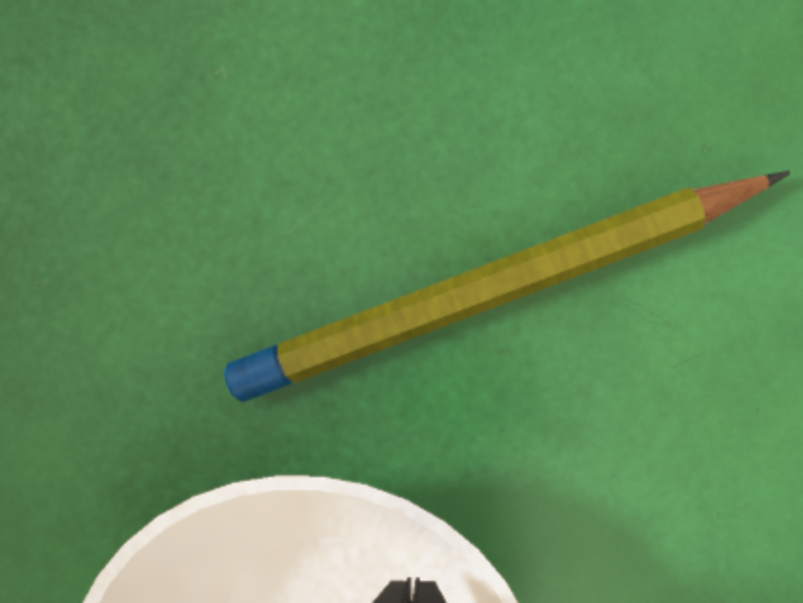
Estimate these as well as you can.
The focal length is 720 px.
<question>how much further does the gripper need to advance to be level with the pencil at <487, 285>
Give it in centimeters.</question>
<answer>1.7</answer>
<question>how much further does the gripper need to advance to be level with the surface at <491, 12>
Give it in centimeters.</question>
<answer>2.5</answer>
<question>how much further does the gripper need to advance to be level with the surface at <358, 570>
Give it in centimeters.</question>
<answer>2.6</answer>
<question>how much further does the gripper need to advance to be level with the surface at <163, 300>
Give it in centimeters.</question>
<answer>2.8</answer>
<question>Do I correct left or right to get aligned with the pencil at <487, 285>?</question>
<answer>right</answer>
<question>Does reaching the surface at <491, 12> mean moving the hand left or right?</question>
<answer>right</answer>
